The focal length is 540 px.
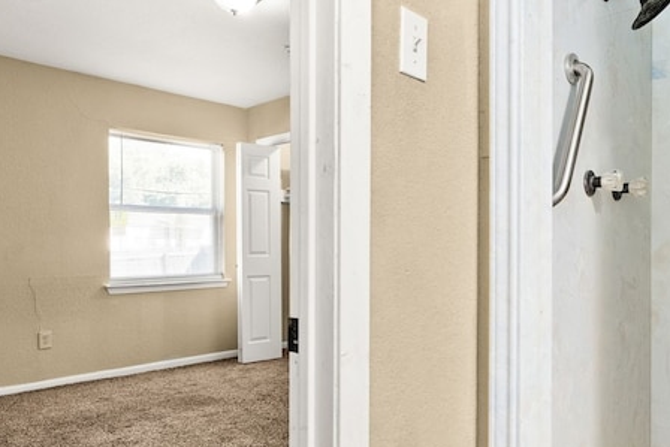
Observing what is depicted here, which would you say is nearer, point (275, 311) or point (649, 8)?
point (649, 8)

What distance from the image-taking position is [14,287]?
398 centimetres

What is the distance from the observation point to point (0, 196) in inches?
154

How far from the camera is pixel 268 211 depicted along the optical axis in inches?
198

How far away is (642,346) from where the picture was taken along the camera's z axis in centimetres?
185

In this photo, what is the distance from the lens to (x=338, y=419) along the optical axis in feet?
2.60

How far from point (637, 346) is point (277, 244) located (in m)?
3.65

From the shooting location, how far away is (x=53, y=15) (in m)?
3.17

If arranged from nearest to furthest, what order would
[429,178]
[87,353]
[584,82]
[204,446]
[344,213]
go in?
[344,213]
[429,178]
[584,82]
[204,446]
[87,353]

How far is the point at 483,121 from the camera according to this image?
1.02 metres

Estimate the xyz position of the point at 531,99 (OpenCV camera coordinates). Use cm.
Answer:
(37, -23, 99)

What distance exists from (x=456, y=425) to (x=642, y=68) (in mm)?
1503

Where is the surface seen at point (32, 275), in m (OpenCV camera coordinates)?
(-2.17, 0.37, 4.05)

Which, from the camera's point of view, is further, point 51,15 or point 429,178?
point 51,15

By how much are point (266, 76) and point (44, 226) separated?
1.98 metres

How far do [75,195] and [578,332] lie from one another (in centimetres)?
386

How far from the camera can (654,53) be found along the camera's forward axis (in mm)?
1909

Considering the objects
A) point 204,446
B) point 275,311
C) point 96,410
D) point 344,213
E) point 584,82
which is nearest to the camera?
point 344,213

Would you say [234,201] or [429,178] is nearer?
[429,178]

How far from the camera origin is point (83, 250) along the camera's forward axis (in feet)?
14.1

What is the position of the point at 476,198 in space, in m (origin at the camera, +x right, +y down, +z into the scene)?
(0.27, -0.05, 1.02)

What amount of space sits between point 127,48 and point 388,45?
329cm

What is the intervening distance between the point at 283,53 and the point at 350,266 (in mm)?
3194
